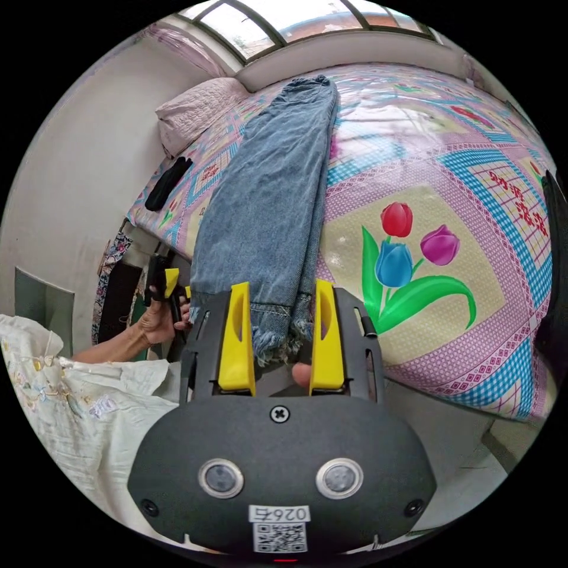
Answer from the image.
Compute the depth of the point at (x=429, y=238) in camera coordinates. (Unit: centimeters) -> Somewhere near 13.9 cm.
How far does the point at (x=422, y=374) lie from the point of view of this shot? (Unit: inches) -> That's 4.6 in.
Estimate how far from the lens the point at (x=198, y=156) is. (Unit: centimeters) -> 71.9 cm, roughly.
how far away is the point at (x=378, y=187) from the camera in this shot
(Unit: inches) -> The camera is 7.2 in from the point at (x=378, y=187).
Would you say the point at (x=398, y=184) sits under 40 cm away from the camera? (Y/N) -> Y
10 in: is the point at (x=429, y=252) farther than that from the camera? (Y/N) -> N
